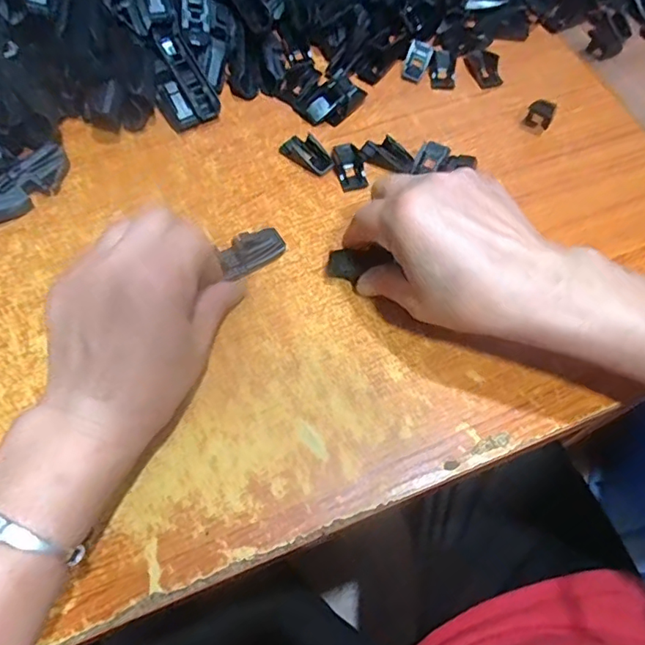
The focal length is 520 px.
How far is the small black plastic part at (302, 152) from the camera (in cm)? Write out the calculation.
Endpoints: (286, 140), (332, 169)
Physical span ≈ 4.0 cm
Apparent span = √((332 - 286)² + (169 - 140)²) = 54 px
Distance = focal length · physical span / apparent span = 520 · 4.0 / 54 = 38.5 cm
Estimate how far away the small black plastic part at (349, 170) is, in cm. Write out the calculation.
Endpoints: (345, 143), (353, 191)
Physical span ≈ 3.5 cm
Apparent span = √((353 - 345)² + (191 - 143)²) = 49 px
Distance = focal length · physical span / apparent span = 520 · 3.5 / 49 = 37.1 cm
